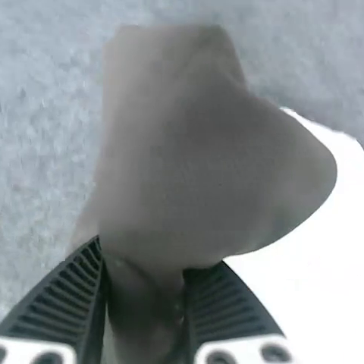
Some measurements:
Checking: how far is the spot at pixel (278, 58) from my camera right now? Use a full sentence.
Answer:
From the lens, the spot at pixel (278, 58) is about 300 millimetres away.
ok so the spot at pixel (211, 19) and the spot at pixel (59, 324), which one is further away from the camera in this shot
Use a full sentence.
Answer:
Comparing how far the spot at pixel (211, 19) and the spot at pixel (59, 324) are from the camera, the farther is the spot at pixel (211, 19).
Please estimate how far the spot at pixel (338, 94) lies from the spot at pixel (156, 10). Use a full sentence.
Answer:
The distance of the spot at pixel (338, 94) from the spot at pixel (156, 10) is about 172 millimetres.
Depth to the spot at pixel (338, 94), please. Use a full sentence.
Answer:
The spot at pixel (338, 94) sits 299 millimetres from the camera.
